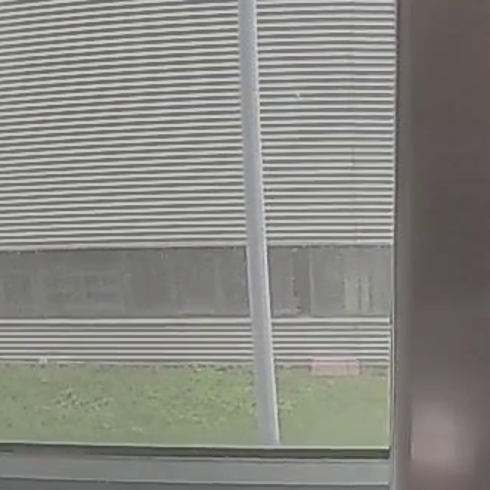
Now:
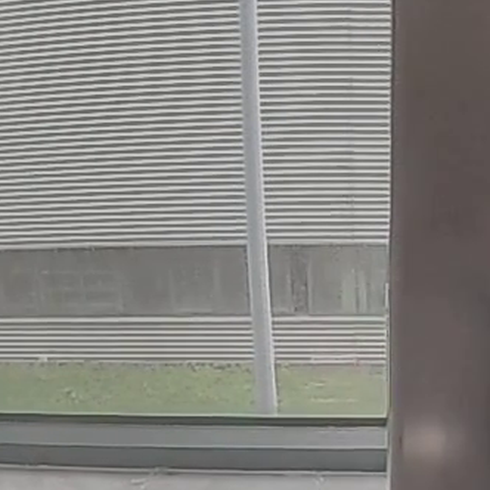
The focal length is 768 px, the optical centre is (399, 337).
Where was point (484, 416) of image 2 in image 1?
out of view
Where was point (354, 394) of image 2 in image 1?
[356, 423]
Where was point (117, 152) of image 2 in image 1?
[96, 162]
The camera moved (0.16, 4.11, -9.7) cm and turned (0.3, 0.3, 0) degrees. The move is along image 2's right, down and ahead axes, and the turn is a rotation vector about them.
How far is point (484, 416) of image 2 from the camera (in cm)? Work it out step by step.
Match in image 1: out of view, so can't triangulate
Depth ≈ 41.5 cm
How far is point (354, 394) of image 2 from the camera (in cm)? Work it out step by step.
Match in image 1: (356, 423)
Lens distortion: small
Without the rotation = (356, 423) rotated by (-0.3, -0.3, 0) degrees = (352, 427)
Shift in y = 427 - 394 = 33 px
Pixels from centre = 427 - 337 = 90 px
Depth = (focal length × move down - pixels from centre × move ahead) / shift = (768 × 4.11 - 90 × (-9.7)) / 33 = (3156.48 - (-873)) / 33 = 4029.48 / 33 = 122.1 cm
